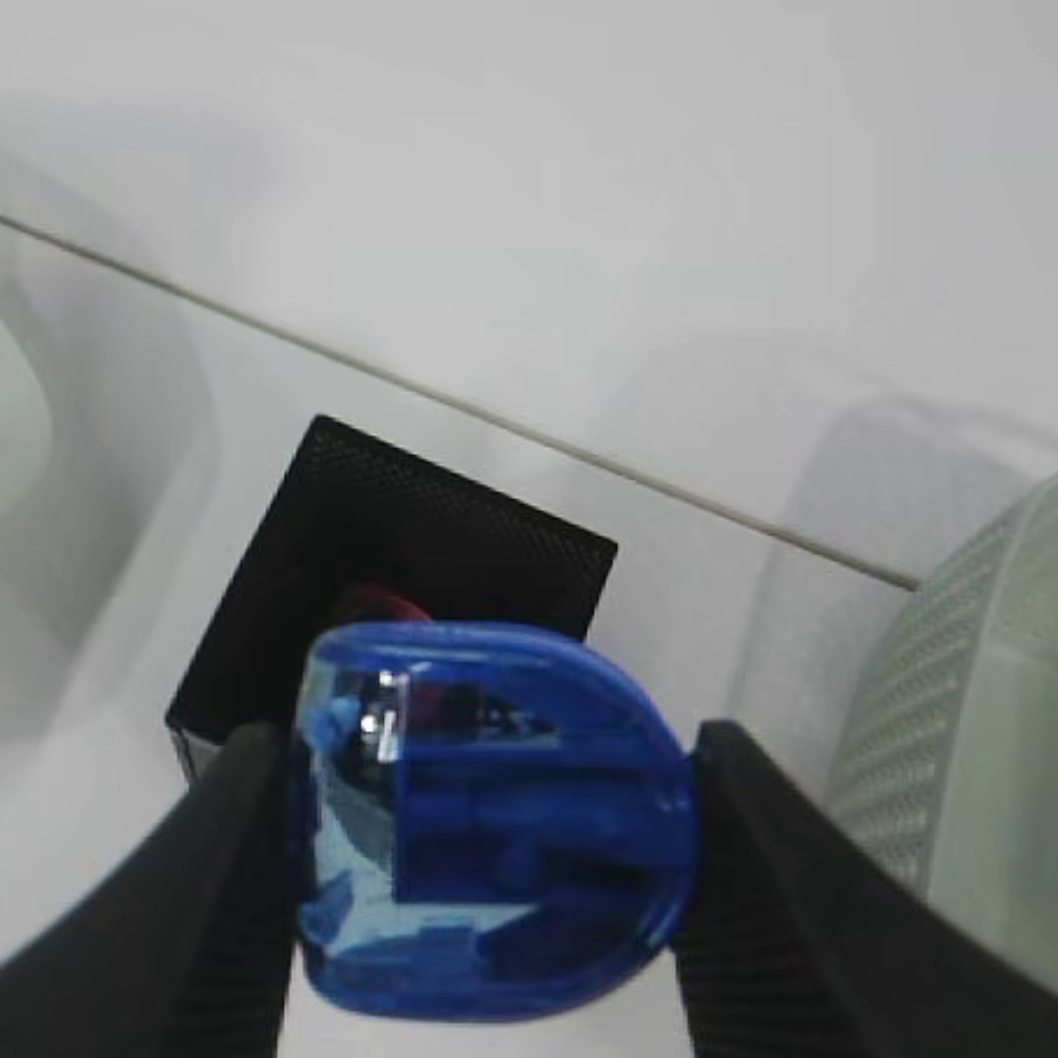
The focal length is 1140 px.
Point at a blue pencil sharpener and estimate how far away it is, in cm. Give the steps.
Location: (499, 826)
Opposite edges: (496, 625), (496, 1019)
Size in pixels = 1019 - 625 = 394 px
Actual size ≈ 3.7 cm
Depth = focal length · actual size / size in pixels = 1140 · 3.7 / 394 = 10.7 cm
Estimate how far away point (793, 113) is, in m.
0.445
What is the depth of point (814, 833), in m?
0.093
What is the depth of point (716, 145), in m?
0.432
